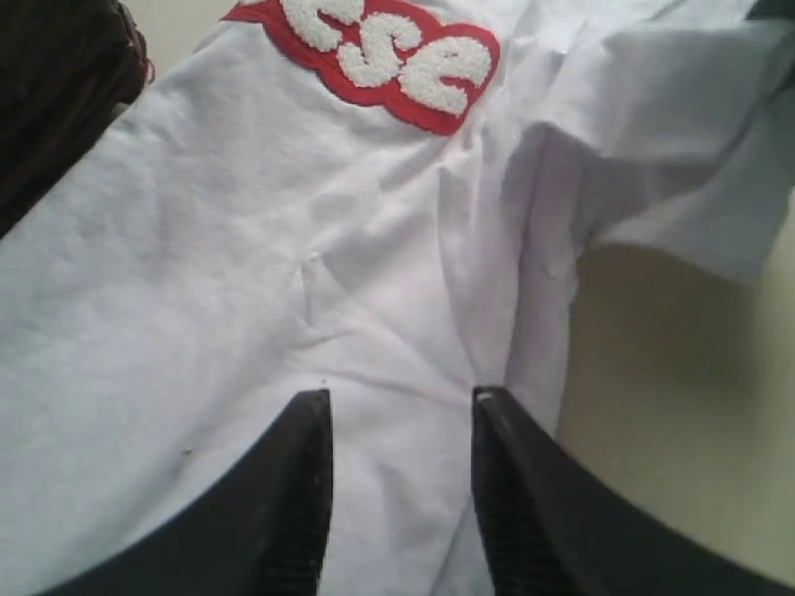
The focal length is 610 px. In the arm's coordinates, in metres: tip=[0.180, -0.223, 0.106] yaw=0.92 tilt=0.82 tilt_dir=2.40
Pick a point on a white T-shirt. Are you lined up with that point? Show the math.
White T-shirt: at (352, 204)
Where the gripper would land, going straight down: (367, 498)
Gap right in the picture ≈ -0.010 m
Gap up in the picture ≈ 0.121 m
Picture right, in the arm's axes = (cos(yaw), sin(yaw)) = (cos(0.92), sin(0.92)) = (0.606, 0.796)
Picture up, in the arm's axes = (-sin(yaw), cos(yaw)) = (-0.796, 0.606)
Move = gap right * picture right + gap up * picture up = -0.010 * (0.606, 0.796) + 0.121 * (-0.796, 0.606) = (-0.102, 0.065) m
Target = tip + move = (0.180, -0.223) + (-0.102, 0.065) = (0.078, -0.158) m
Distance to move = sqrt((-0.102)^2 + 0.065^2) = 0.121 m
Lined up (within 0.02 m)? 0.121 >= 0.02, so no
